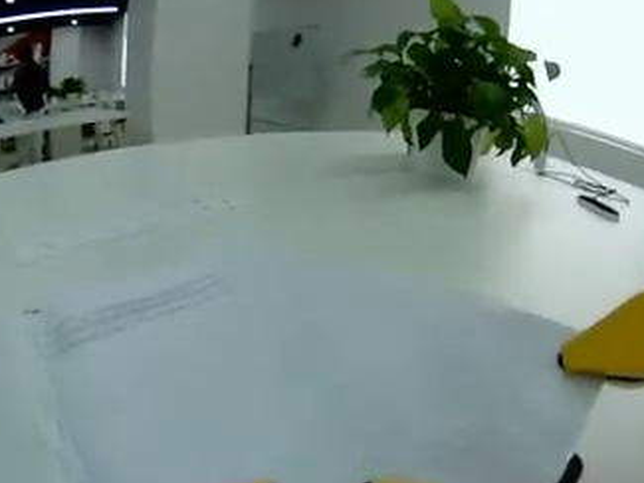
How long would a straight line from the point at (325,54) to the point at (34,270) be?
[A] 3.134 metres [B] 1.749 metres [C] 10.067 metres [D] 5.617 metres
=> A
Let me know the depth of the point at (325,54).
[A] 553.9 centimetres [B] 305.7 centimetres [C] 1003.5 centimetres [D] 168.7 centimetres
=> B
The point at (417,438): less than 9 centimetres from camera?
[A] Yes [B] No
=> B
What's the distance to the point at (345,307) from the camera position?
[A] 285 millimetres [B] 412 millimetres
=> A
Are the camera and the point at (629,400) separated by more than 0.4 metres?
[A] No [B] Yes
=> A
